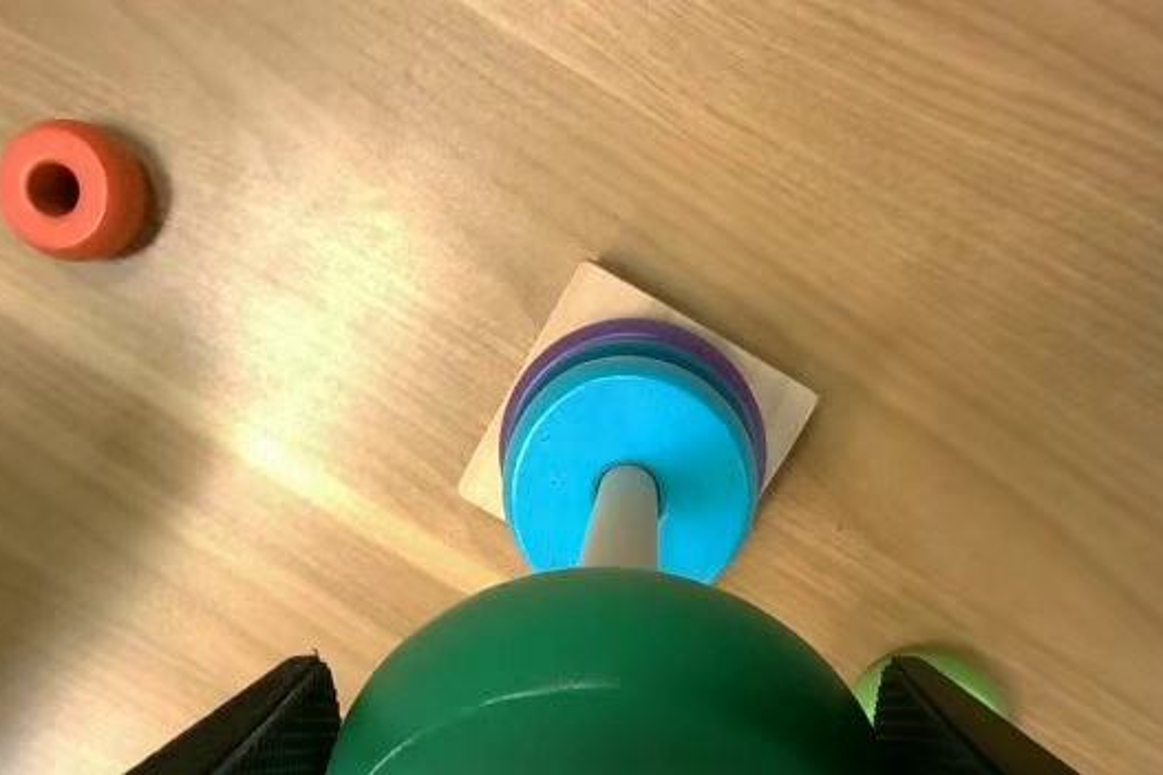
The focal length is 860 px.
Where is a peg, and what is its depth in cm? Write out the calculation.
Position in the image: (623, 522)
Edge pixels: (592, 514), (658, 517)
Size in pixels = √((658 - 592)² + (517 - 514)²) = 66 px
Actual size ≈ 1.3 cm
Distance from the camera = focal length × actual size / size in pixels = 860 × 1.3 / 66 = 16.9 cm
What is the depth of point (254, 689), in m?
0.08
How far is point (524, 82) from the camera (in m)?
0.27
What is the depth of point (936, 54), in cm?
25.9
